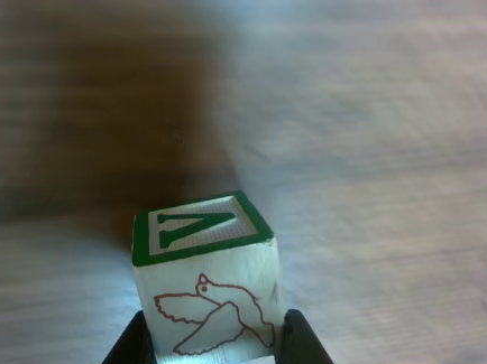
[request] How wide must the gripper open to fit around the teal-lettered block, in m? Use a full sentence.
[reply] A grasp on the teal-lettered block requires a jaw opening of about 0.03 meters.
